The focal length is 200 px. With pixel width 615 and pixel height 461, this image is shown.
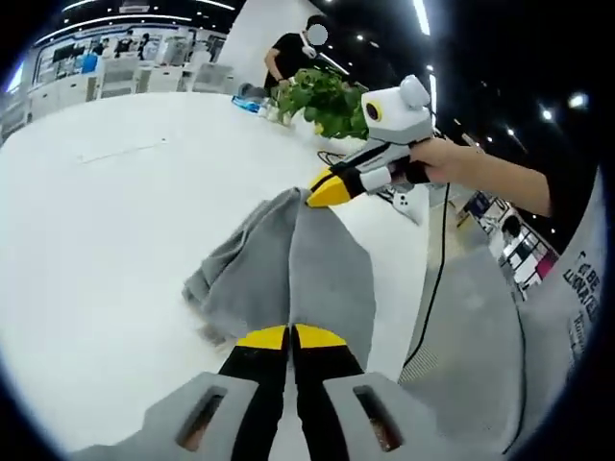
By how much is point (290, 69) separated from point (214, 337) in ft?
5.586

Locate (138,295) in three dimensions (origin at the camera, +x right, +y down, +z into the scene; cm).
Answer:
(-15.3, 5.9, 14.3)

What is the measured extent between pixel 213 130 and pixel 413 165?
0.483 meters

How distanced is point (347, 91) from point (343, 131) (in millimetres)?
144

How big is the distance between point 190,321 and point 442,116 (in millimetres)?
6294

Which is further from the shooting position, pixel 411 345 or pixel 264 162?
pixel 264 162

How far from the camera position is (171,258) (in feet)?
0.614

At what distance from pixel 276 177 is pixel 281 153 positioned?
0.145 m

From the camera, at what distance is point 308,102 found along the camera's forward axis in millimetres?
577

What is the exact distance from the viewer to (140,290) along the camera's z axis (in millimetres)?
147

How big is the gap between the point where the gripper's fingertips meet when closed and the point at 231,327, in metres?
0.070

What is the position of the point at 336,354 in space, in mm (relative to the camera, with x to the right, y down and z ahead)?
(16, 53, 76)

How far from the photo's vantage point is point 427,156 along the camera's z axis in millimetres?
190

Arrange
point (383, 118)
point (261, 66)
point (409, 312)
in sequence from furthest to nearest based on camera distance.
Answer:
1. point (261, 66)
2. point (409, 312)
3. point (383, 118)

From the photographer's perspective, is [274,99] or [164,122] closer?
[164,122]

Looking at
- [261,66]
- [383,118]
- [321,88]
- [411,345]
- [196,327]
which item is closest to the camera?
[196,327]

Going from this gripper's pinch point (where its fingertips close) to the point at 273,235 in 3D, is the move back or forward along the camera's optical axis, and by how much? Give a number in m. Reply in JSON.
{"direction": "forward", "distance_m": 0.100}

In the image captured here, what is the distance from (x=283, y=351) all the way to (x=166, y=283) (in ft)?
0.491

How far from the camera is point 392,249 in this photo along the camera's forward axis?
0.413 metres

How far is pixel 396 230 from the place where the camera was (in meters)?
0.489

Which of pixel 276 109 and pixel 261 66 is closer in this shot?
pixel 276 109

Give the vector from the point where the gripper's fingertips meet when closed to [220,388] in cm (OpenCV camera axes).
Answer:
(-2.3, -0.1, -7.7)

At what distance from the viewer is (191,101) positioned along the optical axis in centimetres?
60.3

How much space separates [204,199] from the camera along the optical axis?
10.67 inches

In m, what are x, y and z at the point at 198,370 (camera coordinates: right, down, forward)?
(-0.085, 0.115, 0.127)

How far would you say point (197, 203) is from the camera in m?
0.260

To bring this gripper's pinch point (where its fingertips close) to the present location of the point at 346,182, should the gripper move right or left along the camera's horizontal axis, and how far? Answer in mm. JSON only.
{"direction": "right", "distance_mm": 54}
